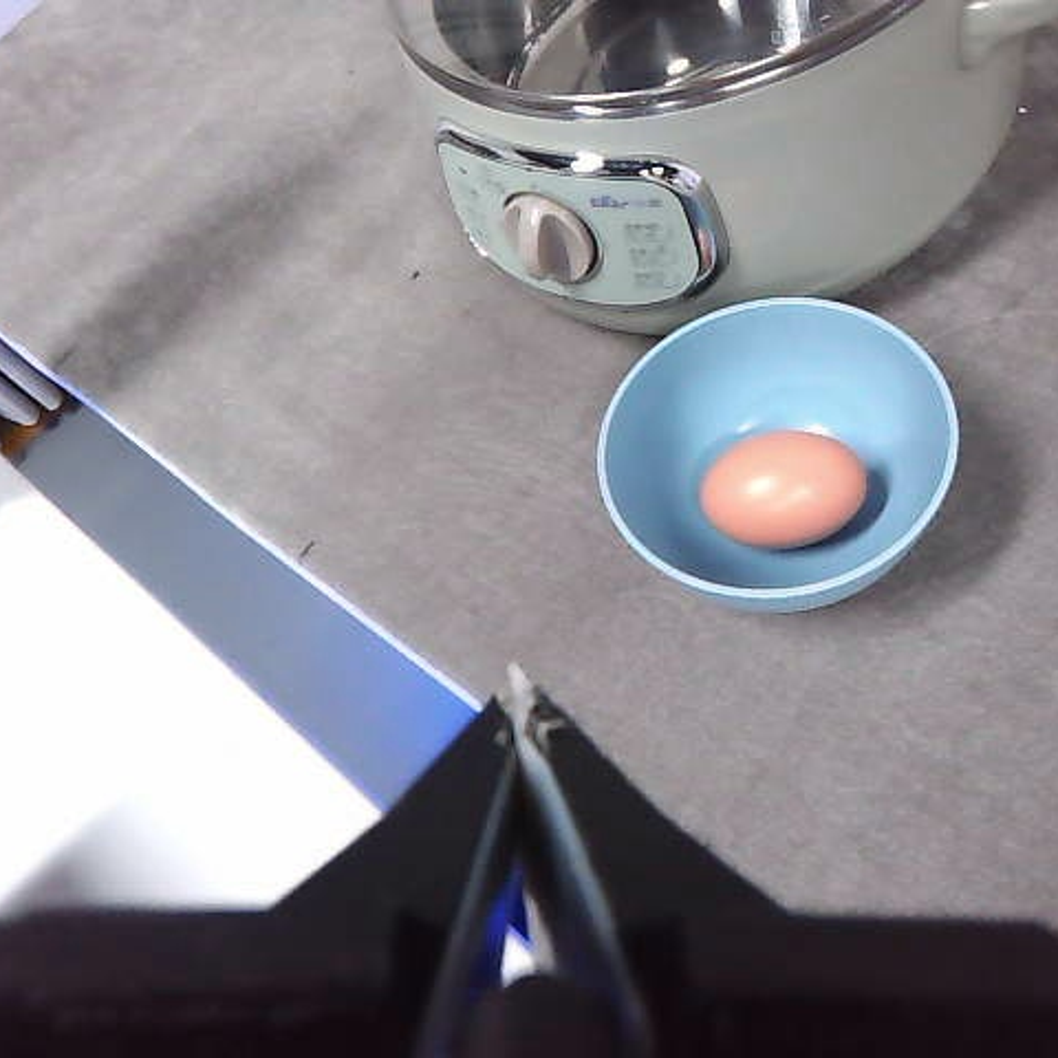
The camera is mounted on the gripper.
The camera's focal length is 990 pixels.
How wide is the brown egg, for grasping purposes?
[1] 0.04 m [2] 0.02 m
1
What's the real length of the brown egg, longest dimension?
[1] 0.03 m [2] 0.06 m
2
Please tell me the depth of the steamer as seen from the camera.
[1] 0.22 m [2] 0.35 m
2
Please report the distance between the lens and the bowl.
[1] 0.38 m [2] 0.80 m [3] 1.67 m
1
